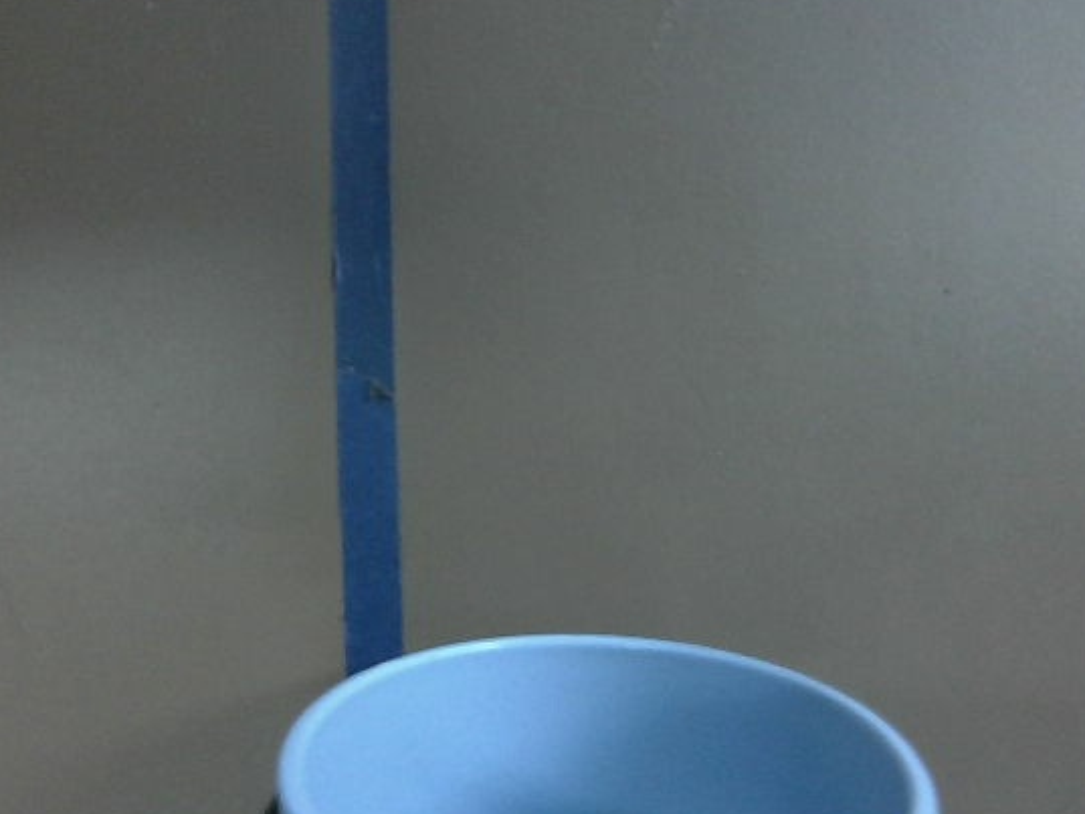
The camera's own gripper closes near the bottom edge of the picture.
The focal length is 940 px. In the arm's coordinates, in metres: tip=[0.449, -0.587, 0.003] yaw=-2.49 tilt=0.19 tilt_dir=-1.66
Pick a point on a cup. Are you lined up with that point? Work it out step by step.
Cup: pixel (520, 786)
Spot straight below the gripper: (573, 795)
Gap right in the image ≈ -0.012 m
Gap up in the image ≈ 0.007 m
Image right, in the arm's axes = (cos(yaw), sin(yaw)) = (cos(-2.49), sin(-2.49)) = (-0.795, -0.606)
Image up, in the arm's axes = (-sin(yaw), cos(yaw)) = (0.606, -0.795)
Move = gap right × image right + gap up × image up = -0.012 × (-0.795, -0.606) + 0.007 × (0.606, -0.795) = (0.014, 0.002) m
New position = tip + move = (0.449, -0.587) + (0.014, 0.002) = (0.463, -0.585) m
Distance to move = √(0.014² + 0.002²) = 0.014 m
Lined up (within 0.02 m)? 0.014 < 0.02, so yes
